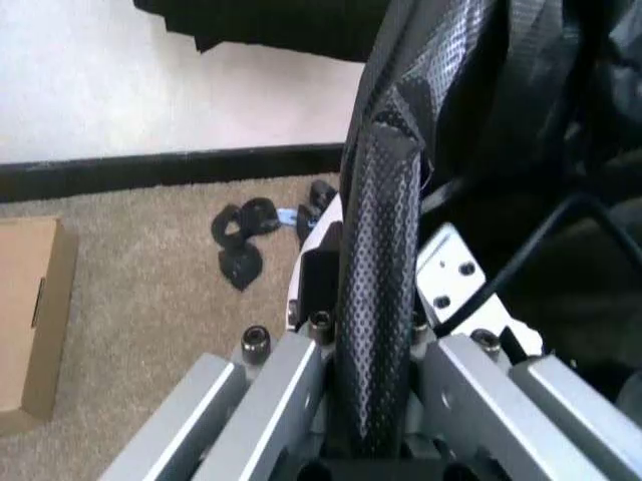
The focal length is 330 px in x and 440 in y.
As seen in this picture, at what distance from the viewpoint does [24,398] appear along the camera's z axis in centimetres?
33.4

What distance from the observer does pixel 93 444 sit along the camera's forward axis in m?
0.370

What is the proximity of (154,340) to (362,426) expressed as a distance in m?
0.419

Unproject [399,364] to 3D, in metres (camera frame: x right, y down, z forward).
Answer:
(0.021, 0.024, 0.085)

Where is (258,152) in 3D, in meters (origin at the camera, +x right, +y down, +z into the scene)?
(-0.099, -0.113, 0.542)

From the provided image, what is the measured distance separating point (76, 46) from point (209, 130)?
0.563 feet

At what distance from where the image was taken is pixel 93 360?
0.407 metres

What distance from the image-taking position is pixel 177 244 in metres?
0.494

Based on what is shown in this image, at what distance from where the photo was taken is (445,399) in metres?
0.081

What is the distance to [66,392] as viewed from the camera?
38.7 cm

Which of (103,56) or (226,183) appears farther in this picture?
(226,183)

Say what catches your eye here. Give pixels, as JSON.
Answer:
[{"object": "bag", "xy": [386, 200]}]

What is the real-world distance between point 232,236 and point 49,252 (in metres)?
0.228

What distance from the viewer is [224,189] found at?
1.807ft

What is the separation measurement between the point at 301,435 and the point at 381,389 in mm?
22

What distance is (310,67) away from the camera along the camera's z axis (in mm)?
475

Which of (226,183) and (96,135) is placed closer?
(96,135)

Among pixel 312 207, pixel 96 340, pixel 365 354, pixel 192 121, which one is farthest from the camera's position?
pixel 312 207
